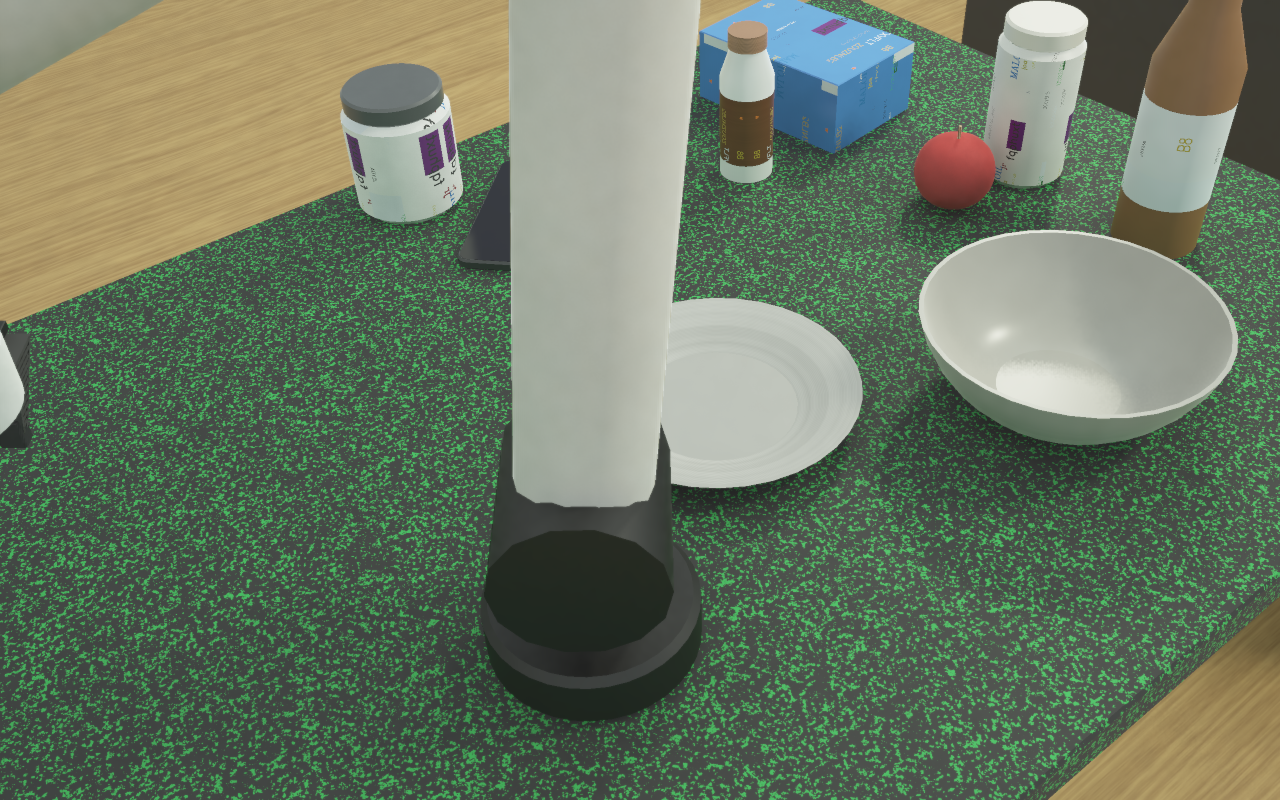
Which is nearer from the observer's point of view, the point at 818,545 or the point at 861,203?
the point at 818,545

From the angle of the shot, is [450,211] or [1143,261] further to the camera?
[450,211]

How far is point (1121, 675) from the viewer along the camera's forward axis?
64.9 centimetres

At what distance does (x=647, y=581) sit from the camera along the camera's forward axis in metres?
0.583

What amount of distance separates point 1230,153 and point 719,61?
21.50 inches

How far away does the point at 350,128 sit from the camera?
0.947m

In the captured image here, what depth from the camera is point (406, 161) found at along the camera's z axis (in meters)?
0.952

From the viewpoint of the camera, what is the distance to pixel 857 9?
1.245 metres

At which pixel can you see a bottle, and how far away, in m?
(746, 105), 0.971 m

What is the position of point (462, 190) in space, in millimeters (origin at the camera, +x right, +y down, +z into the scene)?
(-141, -167, 1014)

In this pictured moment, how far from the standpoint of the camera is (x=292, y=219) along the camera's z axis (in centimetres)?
100.6

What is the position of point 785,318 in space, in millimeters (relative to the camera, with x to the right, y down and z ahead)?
(97, -55, 853)

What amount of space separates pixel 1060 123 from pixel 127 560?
2.342ft

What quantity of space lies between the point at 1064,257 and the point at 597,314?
45.8 centimetres

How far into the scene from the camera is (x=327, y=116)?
7.892ft

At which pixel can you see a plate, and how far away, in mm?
(752, 392), 820 mm

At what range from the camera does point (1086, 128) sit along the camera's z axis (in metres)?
1.056

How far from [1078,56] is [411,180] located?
0.498m
